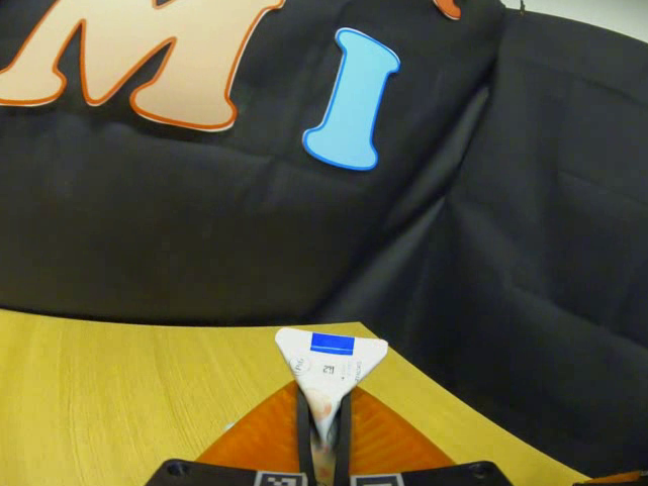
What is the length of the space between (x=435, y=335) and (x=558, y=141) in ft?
2.258

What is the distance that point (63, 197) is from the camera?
31.1 cm

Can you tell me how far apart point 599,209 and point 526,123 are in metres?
0.328

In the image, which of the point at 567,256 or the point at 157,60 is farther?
the point at 567,256

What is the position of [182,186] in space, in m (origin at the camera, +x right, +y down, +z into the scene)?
(-0.194, -0.088, 0.407)

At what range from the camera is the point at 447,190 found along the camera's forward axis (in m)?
0.799

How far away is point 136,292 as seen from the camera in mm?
430

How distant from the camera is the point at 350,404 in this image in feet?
0.372

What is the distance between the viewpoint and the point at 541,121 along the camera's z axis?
0.674m

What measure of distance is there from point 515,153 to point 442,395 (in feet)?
2.272

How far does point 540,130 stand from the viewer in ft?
2.226

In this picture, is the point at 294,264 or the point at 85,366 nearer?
the point at 85,366

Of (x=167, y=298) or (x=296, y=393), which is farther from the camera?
(x=167, y=298)

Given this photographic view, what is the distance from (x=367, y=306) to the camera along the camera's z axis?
0.728 m

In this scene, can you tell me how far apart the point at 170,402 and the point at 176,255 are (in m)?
0.238

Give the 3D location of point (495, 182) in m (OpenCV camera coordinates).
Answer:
(0.447, -0.182, 0.748)

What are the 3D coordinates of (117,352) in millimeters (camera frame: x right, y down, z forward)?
(-279, 164, 349)

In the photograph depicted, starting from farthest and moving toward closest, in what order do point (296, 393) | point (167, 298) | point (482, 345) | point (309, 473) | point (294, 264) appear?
point (482, 345) > point (294, 264) > point (167, 298) > point (296, 393) > point (309, 473)

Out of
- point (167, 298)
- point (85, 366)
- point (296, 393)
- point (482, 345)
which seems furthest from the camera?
point (482, 345)

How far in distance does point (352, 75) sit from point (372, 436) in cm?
55.7

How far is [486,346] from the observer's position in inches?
28.98

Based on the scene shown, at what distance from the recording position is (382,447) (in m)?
0.084

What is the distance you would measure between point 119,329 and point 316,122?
47.7 cm
